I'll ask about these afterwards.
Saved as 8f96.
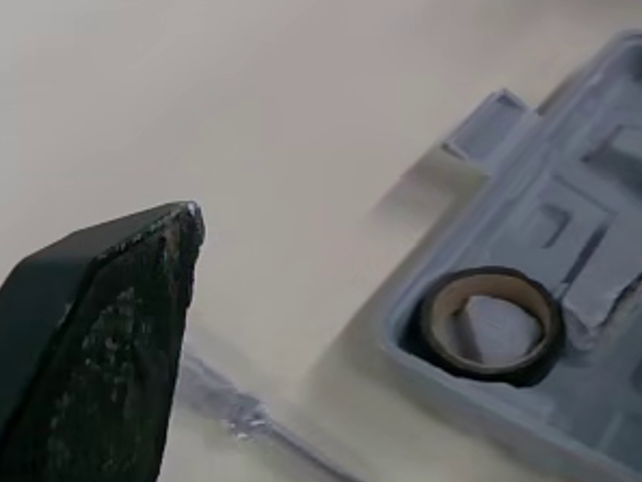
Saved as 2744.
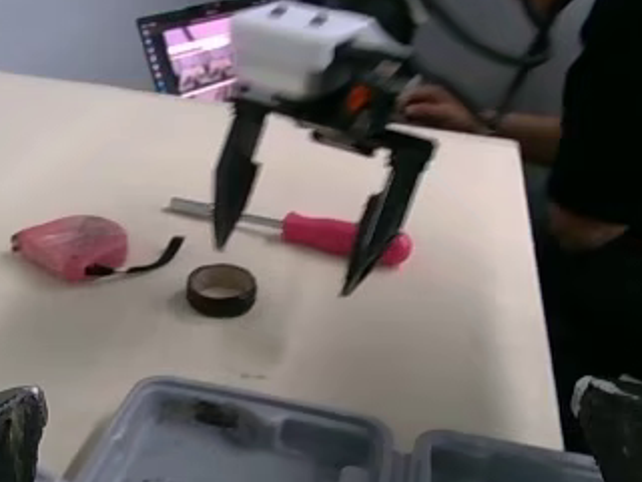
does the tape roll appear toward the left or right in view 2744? Left
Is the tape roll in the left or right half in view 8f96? Right
